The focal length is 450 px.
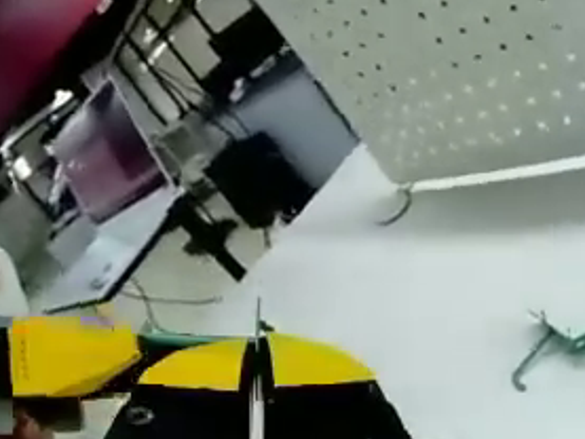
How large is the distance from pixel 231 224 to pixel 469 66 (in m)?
3.244

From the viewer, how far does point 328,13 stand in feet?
1.265

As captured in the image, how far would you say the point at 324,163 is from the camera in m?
2.550

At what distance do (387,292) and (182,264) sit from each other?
10.855 feet

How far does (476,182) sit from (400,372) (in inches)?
8.53

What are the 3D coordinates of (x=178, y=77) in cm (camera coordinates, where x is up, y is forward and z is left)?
(187.7, 558.6, 152.1)

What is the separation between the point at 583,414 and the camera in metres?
0.189

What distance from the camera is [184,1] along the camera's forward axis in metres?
4.781

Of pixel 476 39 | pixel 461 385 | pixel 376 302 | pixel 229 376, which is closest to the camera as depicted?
pixel 229 376

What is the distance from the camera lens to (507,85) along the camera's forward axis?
0.325 metres

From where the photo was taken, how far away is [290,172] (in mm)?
2708

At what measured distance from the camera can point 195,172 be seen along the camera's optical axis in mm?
5137

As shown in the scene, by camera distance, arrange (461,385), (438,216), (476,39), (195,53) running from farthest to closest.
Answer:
1. (195,53)
2. (438,216)
3. (476,39)
4. (461,385)

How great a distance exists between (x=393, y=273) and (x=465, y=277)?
8.3 centimetres

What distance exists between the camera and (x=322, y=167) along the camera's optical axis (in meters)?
2.581

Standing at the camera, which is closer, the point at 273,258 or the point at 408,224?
the point at 408,224

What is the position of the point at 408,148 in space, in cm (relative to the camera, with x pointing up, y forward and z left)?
(7.2, 46.2, -12.5)

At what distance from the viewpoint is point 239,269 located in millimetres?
973

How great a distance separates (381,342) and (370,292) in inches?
2.84

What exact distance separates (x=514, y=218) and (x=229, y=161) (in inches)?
96.37

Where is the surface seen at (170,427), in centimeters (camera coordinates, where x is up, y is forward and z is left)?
(-3.7, 7.0, 2.0)

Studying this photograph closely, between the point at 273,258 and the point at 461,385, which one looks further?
the point at 273,258
